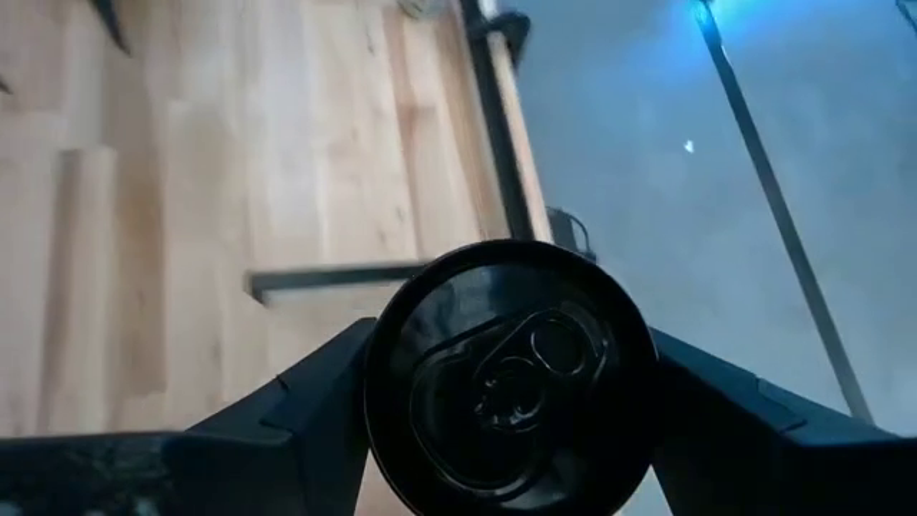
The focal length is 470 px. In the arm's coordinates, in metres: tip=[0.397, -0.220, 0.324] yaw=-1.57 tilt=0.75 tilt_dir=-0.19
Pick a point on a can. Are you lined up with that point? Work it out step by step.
Can: pixel (509, 376)
Where the gripper would land if it went straight down: (512, 337)
Gap right in the picture ≈ -0.007 m
Gap up in the picture ≈ -0.011 m
Picture right, in the arm's axes = (cos(yaw), sin(yaw)) = (cos(-1.57), sin(-1.57)) = (0.001, -1.000)
Picture up, in the arm's axes = (-sin(yaw), cos(yaw)) = (1.000, 0.001)
Move = gap right × picture right + gap up × picture up = -0.007 × (0.001, -1.000) + (-0.011) × (1.000, 0.001) = (-0.011, 0.007) m
New position = tip + move = (0.397, -0.220) + (-0.011, 0.007) = (0.386, -0.213) m
Distance to move = √((-0.011)² + 0.007²) = 0.013 m
Lined up (within 0.02 m)? 0.013 < 0.02, so yes
